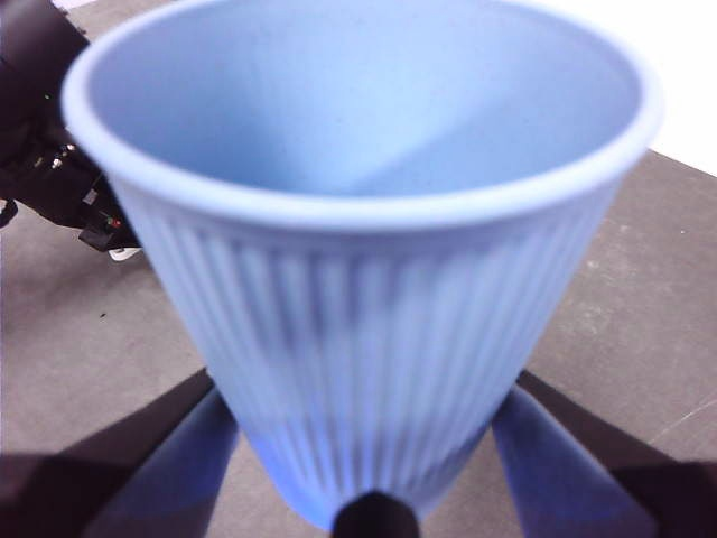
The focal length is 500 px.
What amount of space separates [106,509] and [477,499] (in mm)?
371

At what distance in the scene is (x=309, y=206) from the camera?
0.047m

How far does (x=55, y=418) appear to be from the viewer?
1.265ft

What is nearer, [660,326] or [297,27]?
[297,27]

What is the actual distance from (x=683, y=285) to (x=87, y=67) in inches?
24.23

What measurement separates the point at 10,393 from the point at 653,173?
0.749 meters

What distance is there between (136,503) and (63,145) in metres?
0.307

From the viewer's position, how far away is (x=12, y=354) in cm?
41.4

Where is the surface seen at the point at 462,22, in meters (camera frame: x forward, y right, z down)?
(0.091, 0.017, -0.044)

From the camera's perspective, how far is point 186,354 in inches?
17.02

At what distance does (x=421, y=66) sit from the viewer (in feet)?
0.325

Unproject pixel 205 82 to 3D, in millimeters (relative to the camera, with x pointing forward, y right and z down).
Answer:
(89, -28, -32)

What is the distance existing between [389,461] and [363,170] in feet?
0.204

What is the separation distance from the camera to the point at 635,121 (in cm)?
5.7

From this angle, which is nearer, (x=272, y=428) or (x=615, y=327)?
(x=272, y=428)

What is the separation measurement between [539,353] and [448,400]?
1.409ft

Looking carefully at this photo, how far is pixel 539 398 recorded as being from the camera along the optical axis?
0.313 ft

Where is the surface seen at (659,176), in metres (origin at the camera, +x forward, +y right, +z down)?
(0.672, 0.386, -0.120)

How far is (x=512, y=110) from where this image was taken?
0.092 meters

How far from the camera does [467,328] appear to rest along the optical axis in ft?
0.197

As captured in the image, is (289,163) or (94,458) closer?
(94,458)

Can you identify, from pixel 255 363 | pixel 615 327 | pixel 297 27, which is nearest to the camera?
pixel 255 363

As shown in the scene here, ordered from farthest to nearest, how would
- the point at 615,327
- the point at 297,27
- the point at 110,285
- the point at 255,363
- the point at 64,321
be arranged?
the point at 615,327 → the point at 110,285 → the point at 64,321 → the point at 297,27 → the point at 255,363
